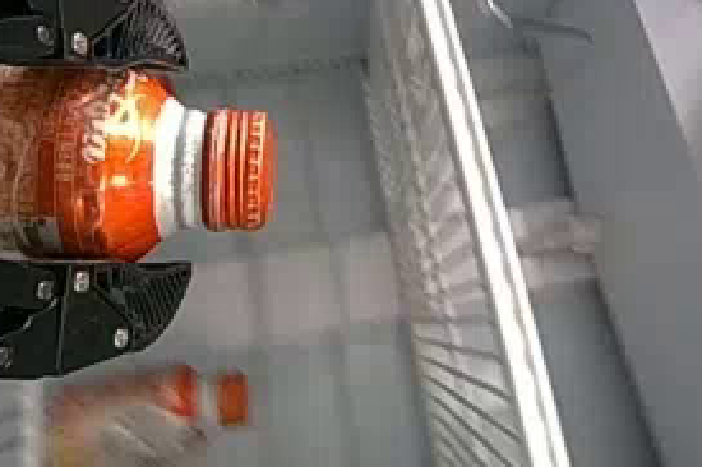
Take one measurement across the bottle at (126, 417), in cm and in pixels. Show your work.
Actual size: about 12.6 cm
Opposite edges: (47, 421), (246, 411)
Size in pixels = sqrt((246 - 47)^2 + (421 - 411)^2) = 199 px
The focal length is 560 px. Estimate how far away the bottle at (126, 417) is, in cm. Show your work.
Depth = focal length * actual size / size in pixels = 560 * 12.6 / 199 = 35.5 cm
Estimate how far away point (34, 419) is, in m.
0.351
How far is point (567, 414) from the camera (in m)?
0.527
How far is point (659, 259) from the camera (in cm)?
44.9
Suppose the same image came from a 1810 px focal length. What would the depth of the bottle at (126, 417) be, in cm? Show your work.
Depth = focal length * actual size / size in pixels = 1810 * 12.6 / 199 = 114.6 cm
